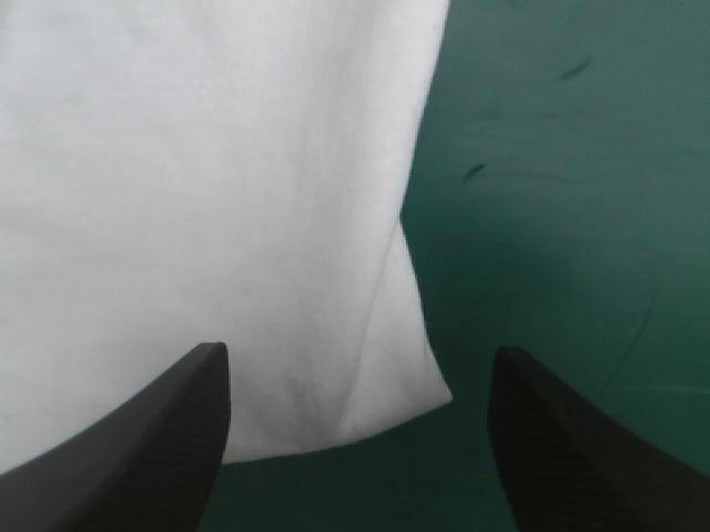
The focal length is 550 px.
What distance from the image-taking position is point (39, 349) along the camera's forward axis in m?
0.145

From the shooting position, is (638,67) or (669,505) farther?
(638,67)

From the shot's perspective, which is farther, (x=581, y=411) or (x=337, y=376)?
(x=337, y=376)

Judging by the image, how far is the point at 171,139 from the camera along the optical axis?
13.0cm

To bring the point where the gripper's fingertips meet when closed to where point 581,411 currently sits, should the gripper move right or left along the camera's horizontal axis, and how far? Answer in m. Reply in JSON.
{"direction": "right", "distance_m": 0.036}

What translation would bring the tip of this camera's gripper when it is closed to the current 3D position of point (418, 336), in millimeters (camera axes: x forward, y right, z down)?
(21, 16, -7)

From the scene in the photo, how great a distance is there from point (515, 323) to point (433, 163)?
4.8cm

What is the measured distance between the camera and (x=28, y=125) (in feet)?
0.427

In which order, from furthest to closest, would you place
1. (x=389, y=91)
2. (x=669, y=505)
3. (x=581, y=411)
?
(x=389, y=91), (x=581, y=411), (x=669, y=505)

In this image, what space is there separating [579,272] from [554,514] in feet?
0.225

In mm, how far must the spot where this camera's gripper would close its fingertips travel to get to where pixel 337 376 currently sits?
20

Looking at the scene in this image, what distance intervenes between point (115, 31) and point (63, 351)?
0.082m

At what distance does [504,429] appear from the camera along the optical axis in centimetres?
11.2

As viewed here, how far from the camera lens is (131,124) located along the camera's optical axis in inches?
5.09

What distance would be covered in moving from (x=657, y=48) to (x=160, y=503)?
5.42 inches

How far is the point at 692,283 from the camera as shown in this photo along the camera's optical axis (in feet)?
0.463

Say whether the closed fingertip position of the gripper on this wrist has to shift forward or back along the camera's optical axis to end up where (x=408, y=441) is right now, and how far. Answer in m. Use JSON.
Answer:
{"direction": "forward", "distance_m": 0.031}

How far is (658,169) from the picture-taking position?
0.443 feet

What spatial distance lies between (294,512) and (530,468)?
3.48 inches

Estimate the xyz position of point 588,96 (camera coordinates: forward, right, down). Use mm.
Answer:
(131, 56, -34)

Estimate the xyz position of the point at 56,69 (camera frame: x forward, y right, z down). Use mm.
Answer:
(127, -68, -39)

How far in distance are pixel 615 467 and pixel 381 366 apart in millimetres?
72

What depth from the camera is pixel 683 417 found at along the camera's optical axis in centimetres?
15.0

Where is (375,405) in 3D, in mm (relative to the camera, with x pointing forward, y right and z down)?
(145, 6, 44)

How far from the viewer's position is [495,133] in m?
0.133

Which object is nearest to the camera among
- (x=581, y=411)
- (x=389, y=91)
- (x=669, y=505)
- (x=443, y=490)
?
(x=669, y=505)

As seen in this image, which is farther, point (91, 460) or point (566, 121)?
point (566, 121)
